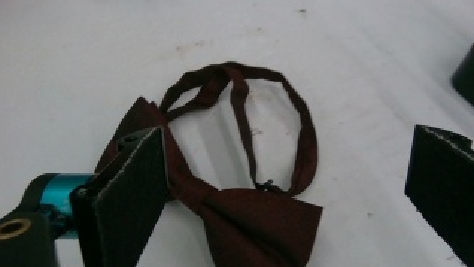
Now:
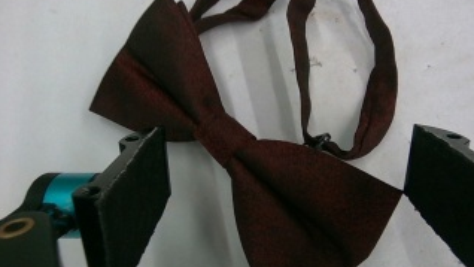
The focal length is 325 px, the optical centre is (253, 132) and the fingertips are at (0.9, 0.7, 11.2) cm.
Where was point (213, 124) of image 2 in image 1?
[185, 183]
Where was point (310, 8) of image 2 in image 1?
[246, 94]
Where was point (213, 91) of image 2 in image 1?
[183, 162]
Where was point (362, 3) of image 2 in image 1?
[285, 85]
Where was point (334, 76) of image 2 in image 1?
[272, 140]
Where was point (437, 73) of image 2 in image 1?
[347, 127]
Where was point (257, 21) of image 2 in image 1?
[210, 108]
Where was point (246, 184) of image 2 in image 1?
[214, 222]
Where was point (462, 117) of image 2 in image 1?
[369, 155]
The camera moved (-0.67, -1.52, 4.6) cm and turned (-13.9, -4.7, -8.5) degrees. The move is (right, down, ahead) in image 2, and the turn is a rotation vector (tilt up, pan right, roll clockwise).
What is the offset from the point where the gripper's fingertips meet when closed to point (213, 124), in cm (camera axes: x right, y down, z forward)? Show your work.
In image 1: (185, 183)
Lens distortion: small
Corrected for the turn = (185, 183) rotated by (13.9, 4.7, 8.5) degrees = (212, 95)
Parallax in y = 95 - 124 = -29 px
Pixels from centre = 95 - 132 = -37 px
Depth = (focal length * move down - pixels from centre * move ahead) / parallax = (325 * (-1.52) - (-37) * 4.6) / (-29) = (-494 - (-170.2)) / (-29) = -323.8 / (-29) = 11.2 cm
Right of the camera = (x - centre x) * depth / focal length = (213 - 253) * 11.2 / 325 = -1.4 cm
Down from the camera = (y - centre y) * depth / focal length = (124 - 132) * 11.2 / 325 = -0.3 cm
Offset = (right, down, depth) - fingertips = (-1.4, -0.3, 11.2) - (0.9, 0.7, 11.2) = (-2.3, -1.0, 0.0) cm
Would closing now pinch that exact spot? maybe
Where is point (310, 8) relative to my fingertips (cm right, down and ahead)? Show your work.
In image 1: (246, 94)
Lens distortion: small
Corrected for the turn = (246, 94) rotated by (13.9, 4.7, 8.5) degrees = (285, 11)
Parallax in x = 285 - 310 = -25 px
Pixels from centre = 285 - 253 = 32 px
Depth = (focal length * move right - pixels from centre * move ahead) / parallax = (325 * (-0.67) - 32 * 4.6) / (-25) = (-217.75 - 147.2) / (-25) = -364.95 / (-25) = 14.6 cm
Right of the camera = (x - centre x) * depth / focal length = (310 - 253) * 14.6 / 325 = 2.6 cm
Down from the camera = (y - centre y) * depth / focal length = (8 - 132) * 14.6 / 325 = -5.6 cm
Offset = (right, down, depth) - fingertips = (2.6, -5.6, 14.6) - (0.9, 0.7, 11.2) = (1.7, -6.3, 3.4) cm
Would closing now pinch that exact spot? no
